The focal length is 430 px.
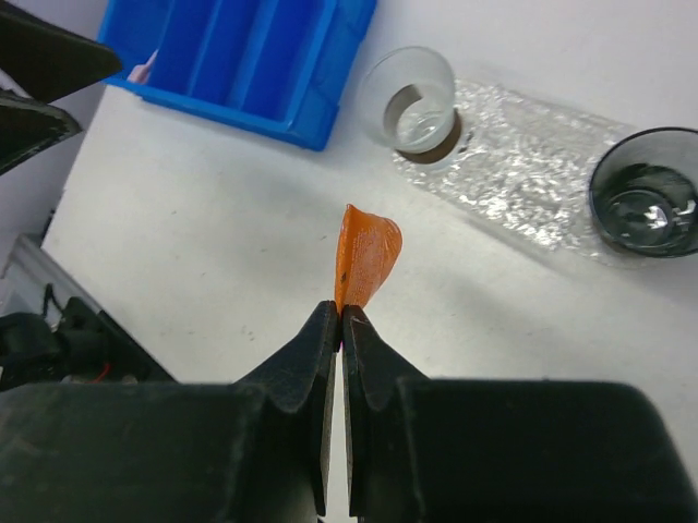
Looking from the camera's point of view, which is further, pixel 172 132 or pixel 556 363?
pixel 172 132

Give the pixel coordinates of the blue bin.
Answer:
(252, 56)

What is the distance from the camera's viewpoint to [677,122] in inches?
13.92

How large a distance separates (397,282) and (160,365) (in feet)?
1.171

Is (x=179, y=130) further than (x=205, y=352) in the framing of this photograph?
Yes

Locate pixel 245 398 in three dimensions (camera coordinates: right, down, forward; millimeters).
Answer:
(-9, 12, 37)

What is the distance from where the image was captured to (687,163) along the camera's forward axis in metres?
0.280

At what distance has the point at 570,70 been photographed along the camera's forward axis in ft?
1.286

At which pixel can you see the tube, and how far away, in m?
[368,256], 0.153 m

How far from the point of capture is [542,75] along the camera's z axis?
40.2cm

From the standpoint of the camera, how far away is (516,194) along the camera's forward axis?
40.3 cm

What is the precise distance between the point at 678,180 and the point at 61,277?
31.46 inches

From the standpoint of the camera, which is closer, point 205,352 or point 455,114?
point 455,114

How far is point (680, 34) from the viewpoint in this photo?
358 millimetres

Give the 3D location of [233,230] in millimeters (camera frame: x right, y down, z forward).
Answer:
(-143, -38, 547)

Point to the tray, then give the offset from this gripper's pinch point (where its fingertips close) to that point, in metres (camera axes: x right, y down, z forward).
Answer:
(524, 163), offset (0.170, -0.109, 0.254)

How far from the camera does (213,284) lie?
555mm

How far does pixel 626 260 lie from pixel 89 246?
2.340 feet

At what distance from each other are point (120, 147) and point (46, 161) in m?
0.165

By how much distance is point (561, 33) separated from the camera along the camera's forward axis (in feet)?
1.305
